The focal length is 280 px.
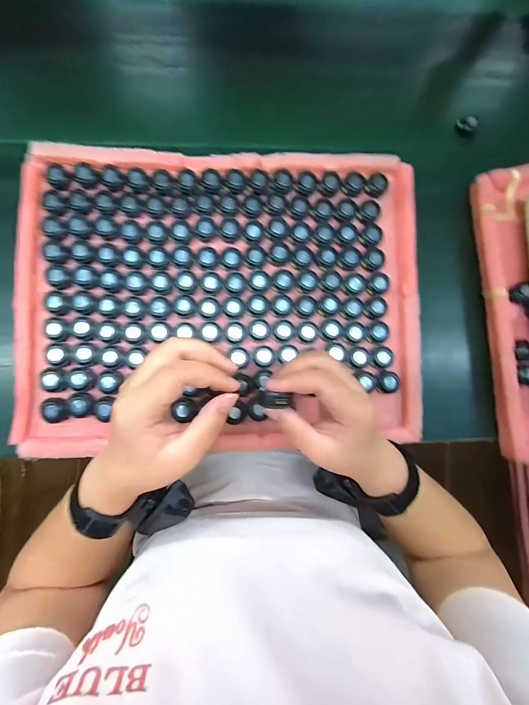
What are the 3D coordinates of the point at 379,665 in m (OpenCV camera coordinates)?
(0.071, 0.193, 0.174)

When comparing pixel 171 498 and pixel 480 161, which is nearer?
pixel 171 498

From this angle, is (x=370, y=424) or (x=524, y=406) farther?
(x=524, y=406)

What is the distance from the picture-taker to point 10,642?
19.9 centimetres

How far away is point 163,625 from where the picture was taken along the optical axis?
19.4cm

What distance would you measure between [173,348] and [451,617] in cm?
34.4

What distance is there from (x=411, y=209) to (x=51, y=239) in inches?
18.04

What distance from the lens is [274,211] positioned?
36.6 centimetres

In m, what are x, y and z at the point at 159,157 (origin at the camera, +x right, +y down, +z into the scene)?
(-0.131, -0.243, 0.352)

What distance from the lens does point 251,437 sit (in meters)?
0.347

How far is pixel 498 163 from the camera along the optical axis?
0.404 meters

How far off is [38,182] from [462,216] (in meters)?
0.570

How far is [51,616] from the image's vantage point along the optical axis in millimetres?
254

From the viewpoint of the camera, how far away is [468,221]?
399 millimetres

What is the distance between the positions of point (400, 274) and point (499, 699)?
36.8 cm

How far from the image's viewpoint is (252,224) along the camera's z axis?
0.356 meters

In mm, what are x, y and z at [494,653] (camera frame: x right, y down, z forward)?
(187, 246, 230)

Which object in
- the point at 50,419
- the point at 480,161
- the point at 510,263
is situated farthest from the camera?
the point at 480,161

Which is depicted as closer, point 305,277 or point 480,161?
point 305,277

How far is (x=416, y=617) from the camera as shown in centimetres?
19.9

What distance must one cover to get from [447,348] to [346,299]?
7.67 inches

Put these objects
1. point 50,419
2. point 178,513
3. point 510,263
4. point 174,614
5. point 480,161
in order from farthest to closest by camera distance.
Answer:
point 480,161 → point 510,263 → point 50,419 → point 178,513 → point 174,614

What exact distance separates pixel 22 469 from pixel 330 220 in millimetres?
621
